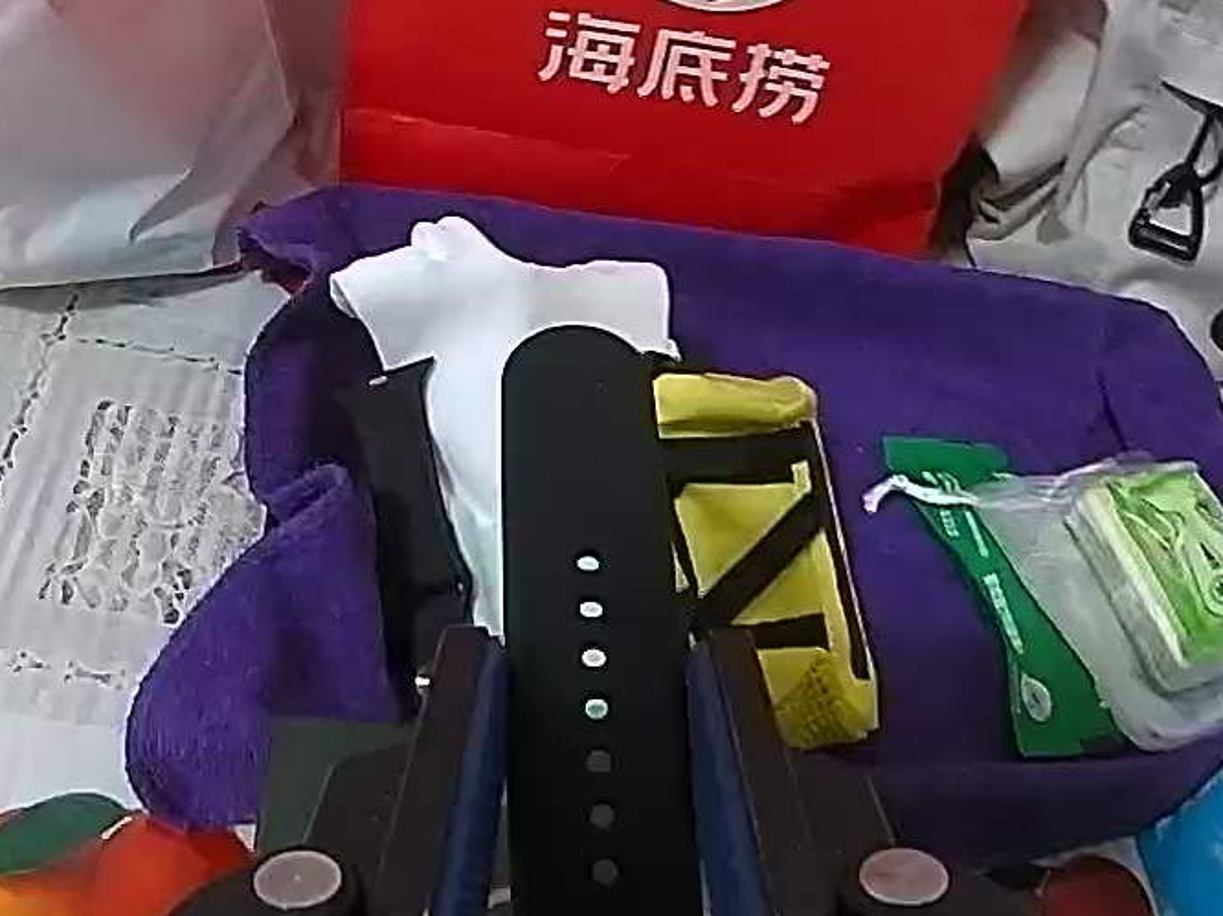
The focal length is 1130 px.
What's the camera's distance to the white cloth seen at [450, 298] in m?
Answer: 0.287
